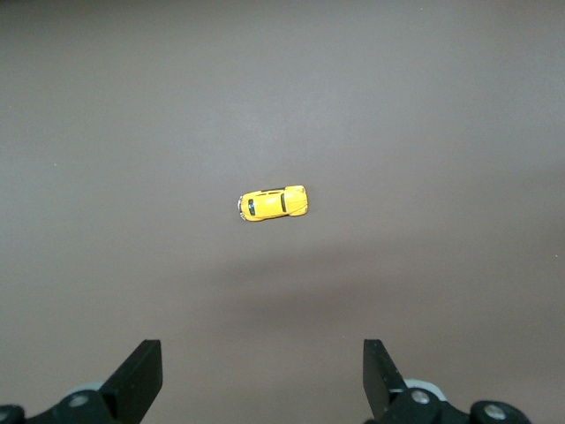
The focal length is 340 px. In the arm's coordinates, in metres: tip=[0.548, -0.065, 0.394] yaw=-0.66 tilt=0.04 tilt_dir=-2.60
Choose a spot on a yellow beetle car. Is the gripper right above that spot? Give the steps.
Yellow beetle car: pixel (259, 205)
Where the gripper would land: (283, 222)
Gap right in the picture ≈ -0.035 m
Gap up in the picture ≈ 0.031 m
Picture right, in the arm's axes = (cos(yaw), sin(yaw)) = (cos(-0.66), sin(-0.66)) = (0.790, -0.613)
Picture up, in the arm's axes = (-sin(yaw), cos(yaw)) = (0.613, 0.790)
Move = gap right · picture right + gap up · picture up = -0.035 · (0.790, -0.613) + 0.031 · (0.613, 0.790) = (-0.009, 0.046) m
New position = tip + move = (0.548, -0.065) + (-0.009, 0.046) = (0.539, -0.019) m
Distance to move = √((-0.009)² + 0.046²) = 0.047 m
Lined up (within 0.02 m)? 0.047 ≥ 0.02, so no
